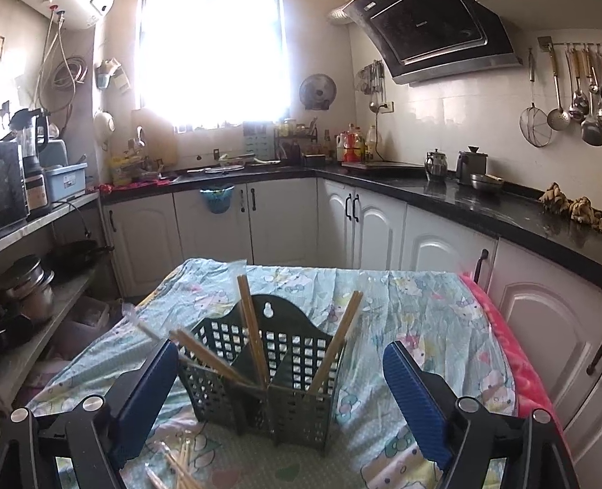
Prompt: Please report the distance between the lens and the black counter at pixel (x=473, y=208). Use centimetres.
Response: approximately 63.7 centimetres

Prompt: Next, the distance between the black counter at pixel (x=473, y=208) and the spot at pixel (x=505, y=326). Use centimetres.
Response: approximately 30.6 centimetres

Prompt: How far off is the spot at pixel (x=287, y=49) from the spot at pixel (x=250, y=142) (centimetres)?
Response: approximately 81.9 centimetres

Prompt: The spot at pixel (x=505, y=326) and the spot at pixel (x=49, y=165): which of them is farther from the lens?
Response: the spot at pixel (x=49, y=165)

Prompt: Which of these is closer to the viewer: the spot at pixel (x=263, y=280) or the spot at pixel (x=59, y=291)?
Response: the spot at pixel (x=263, y=280)

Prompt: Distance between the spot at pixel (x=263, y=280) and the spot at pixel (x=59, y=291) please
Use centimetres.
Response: approximately 97.6 centimetres

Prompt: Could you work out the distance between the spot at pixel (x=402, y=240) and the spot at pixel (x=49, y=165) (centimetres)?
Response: approximately 170.7 centimetres

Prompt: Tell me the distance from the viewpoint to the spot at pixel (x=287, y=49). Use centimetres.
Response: approximately 187.9 centimetres

